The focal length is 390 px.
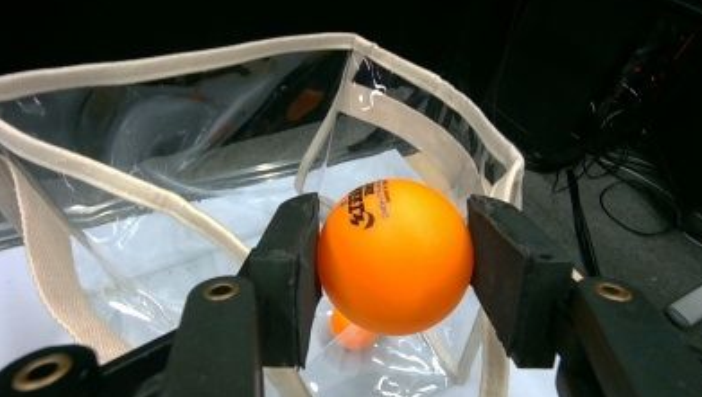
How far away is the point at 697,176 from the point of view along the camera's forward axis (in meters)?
1.289

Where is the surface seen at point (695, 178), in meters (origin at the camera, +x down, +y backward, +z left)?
(-0.068, -1.294, -1.183)

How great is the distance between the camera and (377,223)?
89 mm

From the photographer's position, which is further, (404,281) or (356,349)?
(356,349)

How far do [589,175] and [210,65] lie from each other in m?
1.677

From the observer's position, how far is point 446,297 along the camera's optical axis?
0.088 metres

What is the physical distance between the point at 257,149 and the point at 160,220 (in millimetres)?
141

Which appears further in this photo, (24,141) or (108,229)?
(108,229)

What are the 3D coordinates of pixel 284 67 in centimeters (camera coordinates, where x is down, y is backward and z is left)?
(-9.1, -27.2, 4.6)

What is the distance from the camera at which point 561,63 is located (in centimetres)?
130.6

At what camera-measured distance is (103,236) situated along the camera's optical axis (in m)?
0.364

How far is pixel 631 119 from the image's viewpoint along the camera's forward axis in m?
1.611

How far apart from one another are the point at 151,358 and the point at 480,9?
4.518ft

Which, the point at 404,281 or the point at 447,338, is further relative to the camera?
the point at 447,338

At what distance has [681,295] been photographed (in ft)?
3.857

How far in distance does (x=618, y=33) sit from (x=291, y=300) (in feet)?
4.821

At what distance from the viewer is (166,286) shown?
1.111 feet

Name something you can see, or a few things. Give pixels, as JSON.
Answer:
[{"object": "ball", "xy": [347, 331]}]
